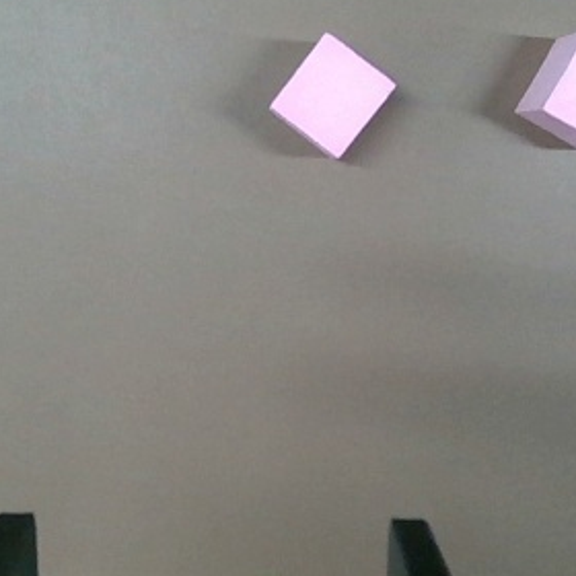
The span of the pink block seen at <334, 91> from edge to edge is 6 centimetres.
